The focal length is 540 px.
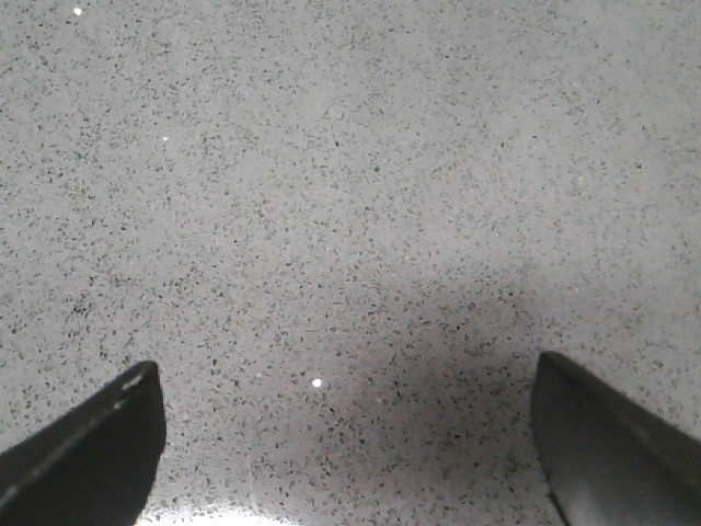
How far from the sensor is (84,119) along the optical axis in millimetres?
304

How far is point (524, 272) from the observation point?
28.4cm

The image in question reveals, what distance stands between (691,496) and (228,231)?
24.5 cm

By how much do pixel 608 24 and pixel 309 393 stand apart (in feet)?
0.949

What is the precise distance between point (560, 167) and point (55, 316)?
0.912 ft

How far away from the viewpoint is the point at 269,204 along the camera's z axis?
0.291 m

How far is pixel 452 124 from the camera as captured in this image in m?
0.312

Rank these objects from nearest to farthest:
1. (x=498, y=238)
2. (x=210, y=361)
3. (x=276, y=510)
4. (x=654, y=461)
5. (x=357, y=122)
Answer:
(x=654, y=461), (x=276, y=510), (x=210, y=361), (x=498, y=238), (x=357, y=122)

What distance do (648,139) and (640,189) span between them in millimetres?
33

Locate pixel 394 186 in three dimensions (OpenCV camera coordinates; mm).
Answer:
(26, -35, 298)

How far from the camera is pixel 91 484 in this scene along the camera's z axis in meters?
0.085

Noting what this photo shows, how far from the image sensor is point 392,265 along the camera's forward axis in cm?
28.3

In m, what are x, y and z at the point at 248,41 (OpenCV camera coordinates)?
(-0.060, -0.126, 0.326)

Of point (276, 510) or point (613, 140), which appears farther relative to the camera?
point (613, 140)

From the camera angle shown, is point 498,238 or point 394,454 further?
point 498,238

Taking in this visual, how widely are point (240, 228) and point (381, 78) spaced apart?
0.406 feet

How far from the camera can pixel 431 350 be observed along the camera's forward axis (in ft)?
0.882

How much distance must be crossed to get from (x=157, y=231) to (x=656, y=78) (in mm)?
305

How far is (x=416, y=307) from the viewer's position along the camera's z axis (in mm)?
276

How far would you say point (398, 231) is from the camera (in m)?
0.289

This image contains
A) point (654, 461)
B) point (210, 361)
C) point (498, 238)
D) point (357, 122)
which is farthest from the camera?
point (357, 122)

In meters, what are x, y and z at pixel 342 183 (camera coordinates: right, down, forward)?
(-0.003, -0.037, 0.297)

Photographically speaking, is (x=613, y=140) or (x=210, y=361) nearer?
(x=210, y=361)
